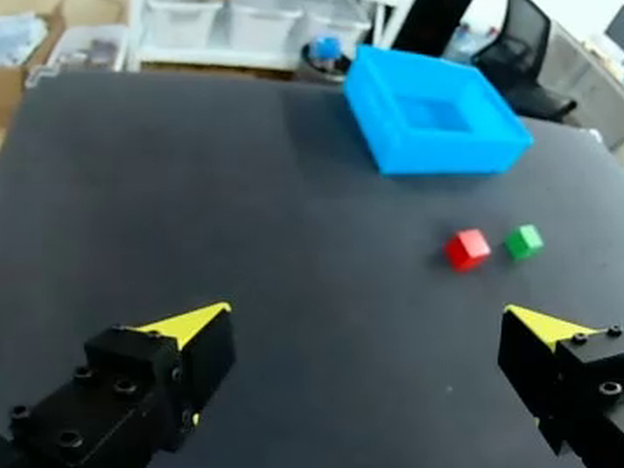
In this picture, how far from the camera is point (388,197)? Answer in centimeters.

39.2 cm

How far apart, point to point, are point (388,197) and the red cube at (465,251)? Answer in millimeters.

102 mm

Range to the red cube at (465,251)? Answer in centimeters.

34.7 cm

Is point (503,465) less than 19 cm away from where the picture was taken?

no

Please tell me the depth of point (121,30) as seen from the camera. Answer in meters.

1.257 m

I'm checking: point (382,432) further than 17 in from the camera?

no

